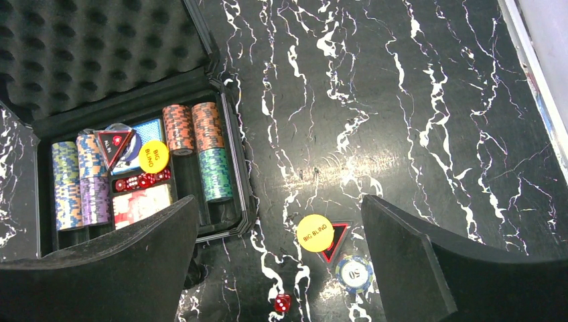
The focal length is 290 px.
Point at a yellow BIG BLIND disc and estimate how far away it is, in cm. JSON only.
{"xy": [314, 231], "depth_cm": 37.9}
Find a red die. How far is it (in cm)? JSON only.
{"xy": [282, 301], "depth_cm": 37.4}
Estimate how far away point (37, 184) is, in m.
0.43
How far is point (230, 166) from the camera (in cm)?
39.3
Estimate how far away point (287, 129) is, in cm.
42.4
